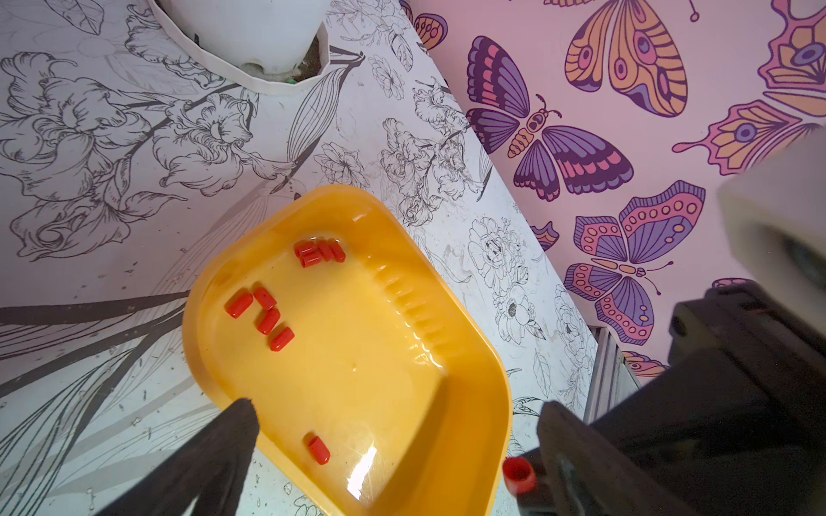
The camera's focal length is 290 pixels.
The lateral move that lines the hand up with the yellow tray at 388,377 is 0.9cm to the left.
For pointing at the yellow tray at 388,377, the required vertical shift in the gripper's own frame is down.
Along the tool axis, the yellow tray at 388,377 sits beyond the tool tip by 12.7cm.
